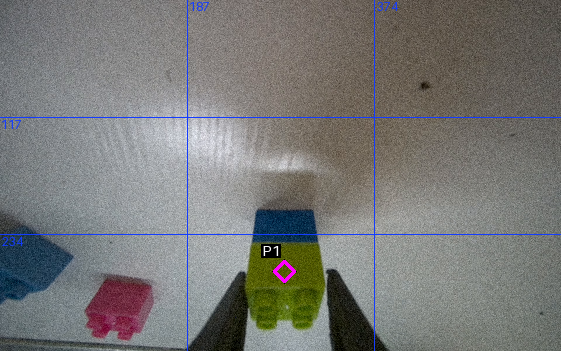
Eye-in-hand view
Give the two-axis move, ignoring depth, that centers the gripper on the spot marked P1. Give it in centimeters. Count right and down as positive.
0.0, -1.6
